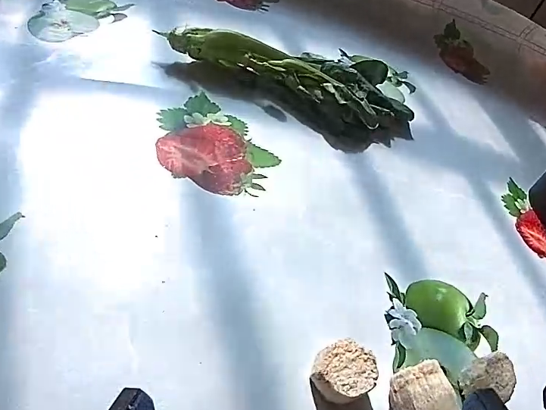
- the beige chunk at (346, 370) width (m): 0.03
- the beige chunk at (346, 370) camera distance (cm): 19
